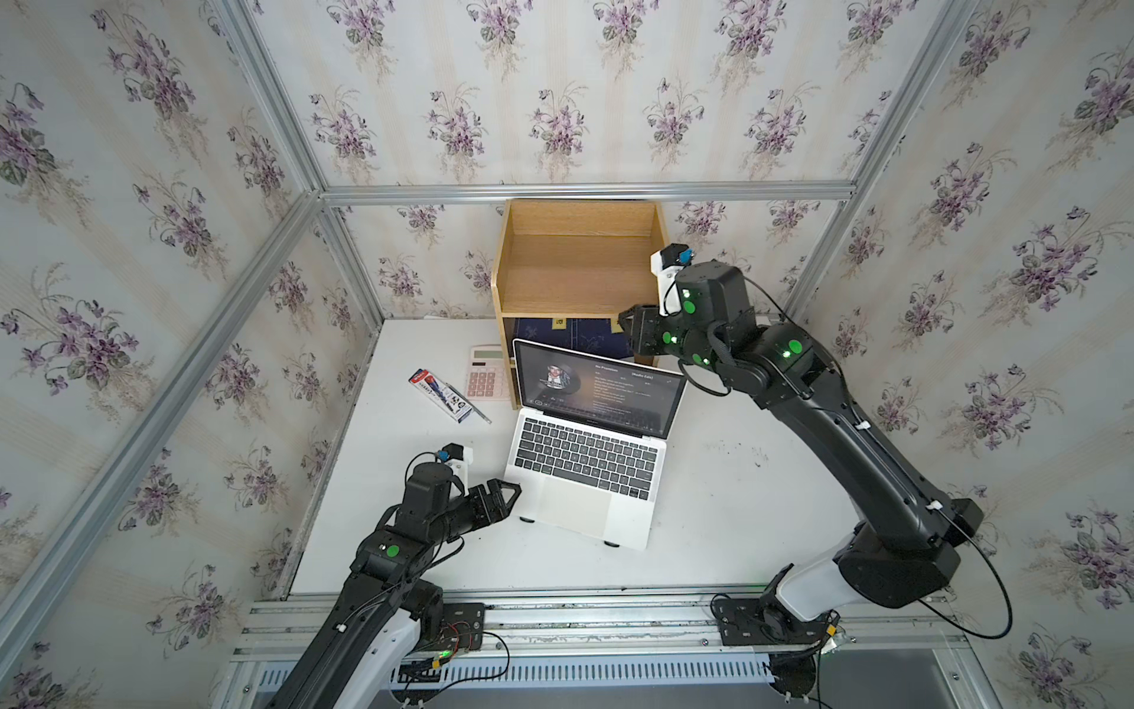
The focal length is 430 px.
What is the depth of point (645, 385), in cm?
73.3
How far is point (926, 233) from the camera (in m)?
0.829
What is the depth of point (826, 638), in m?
0.731
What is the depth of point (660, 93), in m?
0.848
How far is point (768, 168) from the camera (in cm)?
96.3
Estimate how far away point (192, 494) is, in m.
0.658
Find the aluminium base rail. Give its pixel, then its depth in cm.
(644, 639), 73.9 cm
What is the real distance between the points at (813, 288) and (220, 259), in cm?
131.9
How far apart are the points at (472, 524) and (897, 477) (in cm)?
56.7
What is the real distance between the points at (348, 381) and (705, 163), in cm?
101.2
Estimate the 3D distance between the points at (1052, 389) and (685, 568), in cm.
63.9
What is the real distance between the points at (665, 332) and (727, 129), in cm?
60.0
